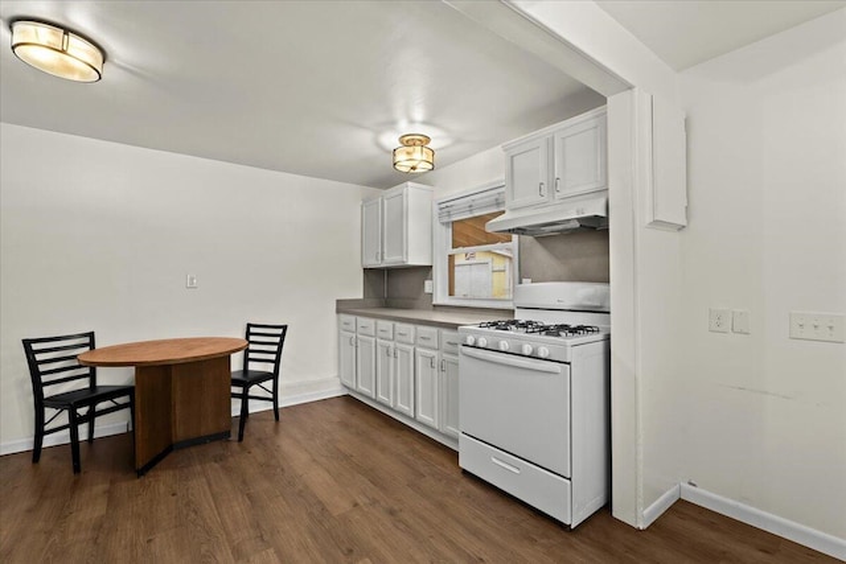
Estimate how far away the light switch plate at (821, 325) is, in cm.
180.8
